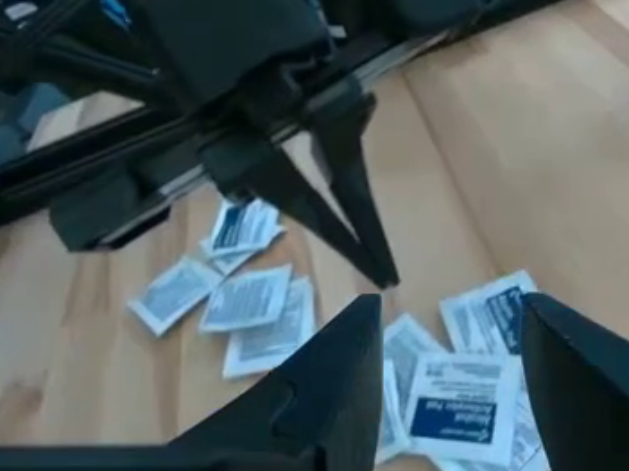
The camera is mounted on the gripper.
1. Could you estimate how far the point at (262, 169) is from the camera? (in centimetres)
about 22.7 centimetres
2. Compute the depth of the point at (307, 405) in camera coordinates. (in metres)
about 0.067 metres
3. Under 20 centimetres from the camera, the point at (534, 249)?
no
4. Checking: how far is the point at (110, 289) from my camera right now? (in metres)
about 0.421 metres
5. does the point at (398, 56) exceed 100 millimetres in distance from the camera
yes
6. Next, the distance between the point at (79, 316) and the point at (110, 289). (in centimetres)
about 2.5 centimetres
